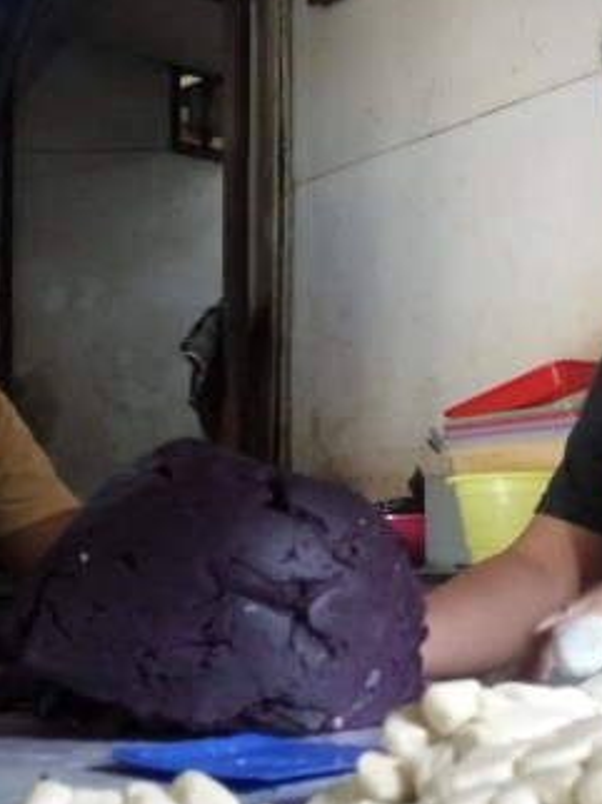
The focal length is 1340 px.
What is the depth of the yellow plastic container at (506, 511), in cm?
257.6
